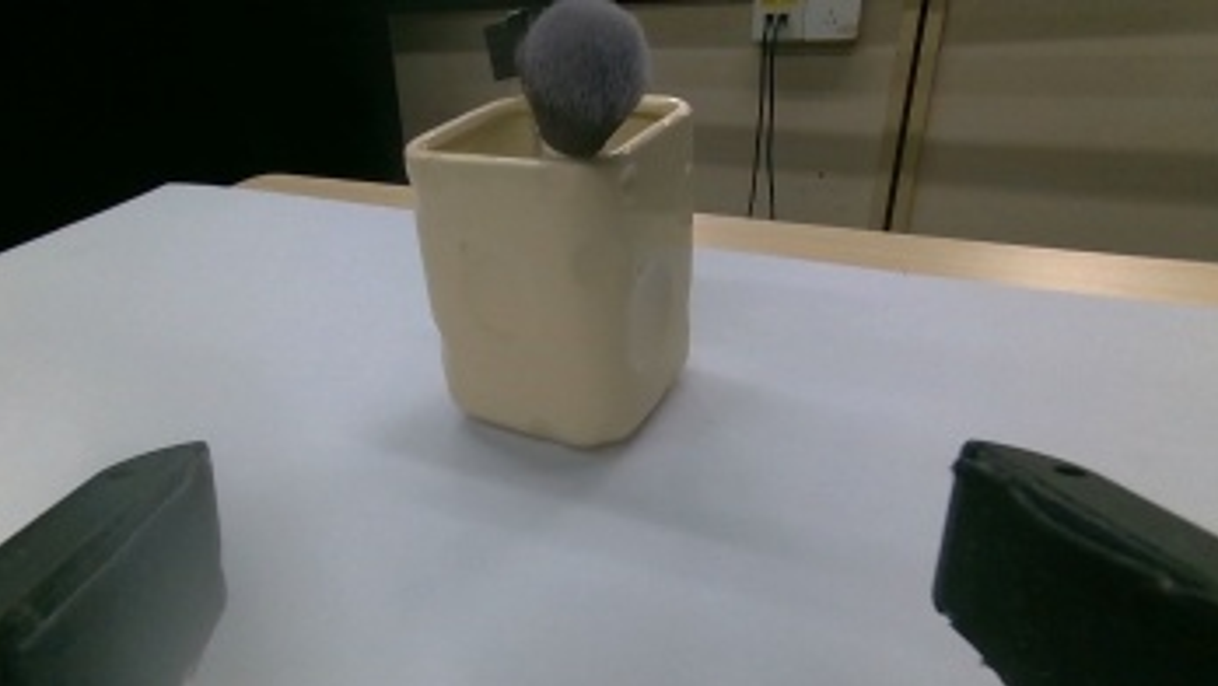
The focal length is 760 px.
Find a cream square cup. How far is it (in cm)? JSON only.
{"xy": [554, 236], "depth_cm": 23.2}
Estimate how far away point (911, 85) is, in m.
1.266
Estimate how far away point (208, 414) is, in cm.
33.8
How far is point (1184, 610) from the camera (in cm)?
6.2
